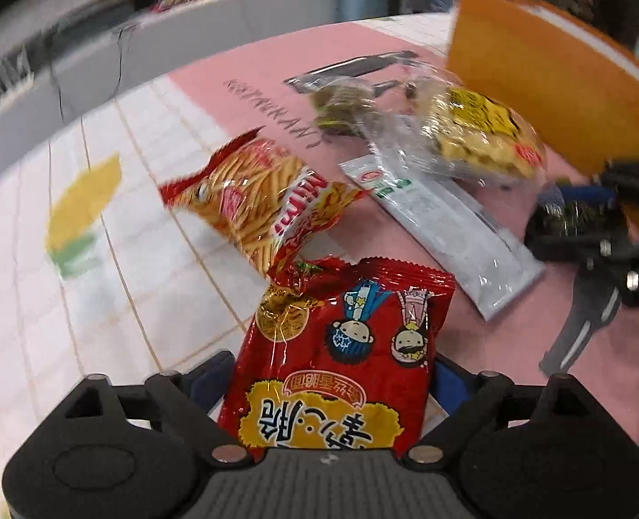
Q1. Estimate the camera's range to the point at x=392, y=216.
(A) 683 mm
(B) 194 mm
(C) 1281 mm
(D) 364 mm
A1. B

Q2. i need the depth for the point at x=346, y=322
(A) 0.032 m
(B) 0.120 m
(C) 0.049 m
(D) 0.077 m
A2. B

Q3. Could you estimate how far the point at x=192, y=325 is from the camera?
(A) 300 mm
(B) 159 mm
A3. B

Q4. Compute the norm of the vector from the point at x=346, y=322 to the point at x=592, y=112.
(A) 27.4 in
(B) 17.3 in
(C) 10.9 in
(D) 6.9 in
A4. C

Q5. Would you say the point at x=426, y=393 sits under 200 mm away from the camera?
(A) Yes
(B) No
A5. A

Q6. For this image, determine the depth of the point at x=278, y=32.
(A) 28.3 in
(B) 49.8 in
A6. B

